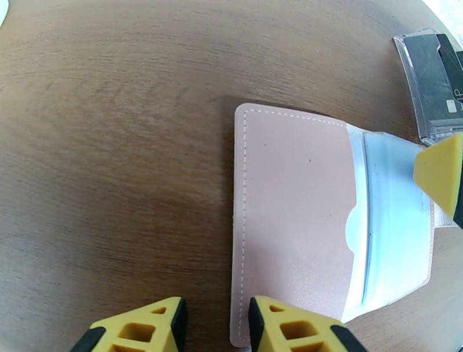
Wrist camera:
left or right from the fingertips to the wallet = right
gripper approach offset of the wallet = 20mm
